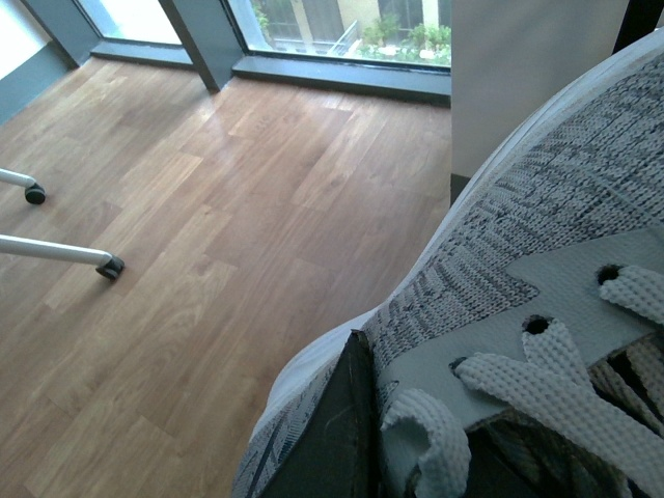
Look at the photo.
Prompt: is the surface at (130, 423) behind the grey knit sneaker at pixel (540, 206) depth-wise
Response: Yep

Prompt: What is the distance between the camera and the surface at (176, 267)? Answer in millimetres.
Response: It's about 984 millimetres away.

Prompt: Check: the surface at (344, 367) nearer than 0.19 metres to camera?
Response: Yep

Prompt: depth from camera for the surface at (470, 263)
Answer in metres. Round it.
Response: That's 0.08 metres.

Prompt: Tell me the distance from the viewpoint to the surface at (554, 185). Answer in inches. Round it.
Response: Roughly 3 inches from the viewpoint.

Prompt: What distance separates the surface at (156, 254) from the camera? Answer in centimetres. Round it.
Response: The surface at (156, 254) sits about 103 centimetres away.

